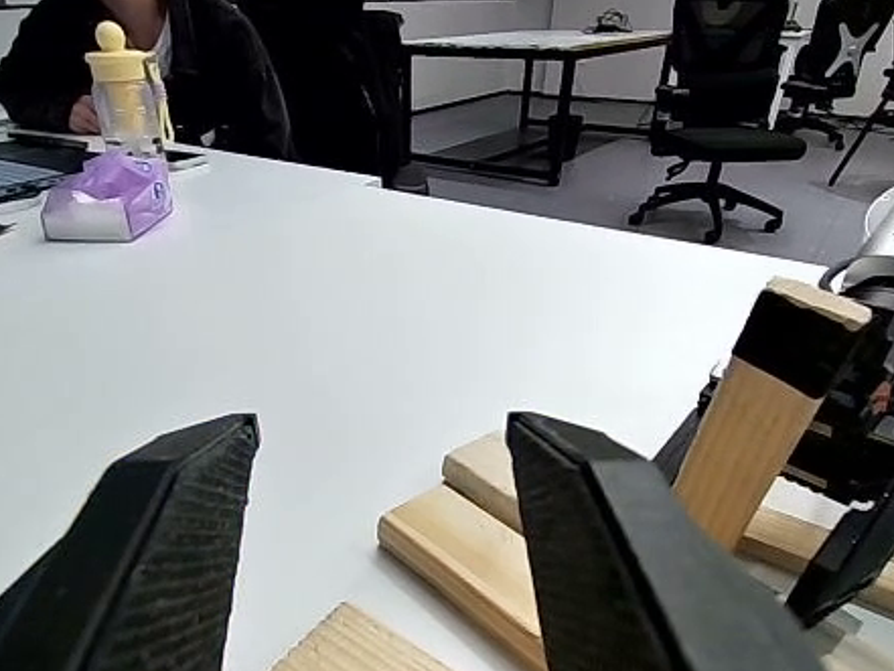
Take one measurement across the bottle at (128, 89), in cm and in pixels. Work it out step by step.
Physical size ≈ 7.5 cm
Opposite edges: (95, 96), (154, 84)
Size in the image = √((154 - 95)² + (96 - 84)²) = 60 px
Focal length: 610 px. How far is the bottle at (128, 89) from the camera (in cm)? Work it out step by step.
Depth = focal length × physical size / size in the image = 610 × 7.5 / 60 = 76.2 cm
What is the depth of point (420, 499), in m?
0.27
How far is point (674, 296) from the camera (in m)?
0.49
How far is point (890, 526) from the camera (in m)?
0.21
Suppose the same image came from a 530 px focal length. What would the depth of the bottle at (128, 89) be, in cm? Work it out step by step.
Depth = focal length × physical size / size in the image = 530 × 7.5 / 60 = 66.2 cm
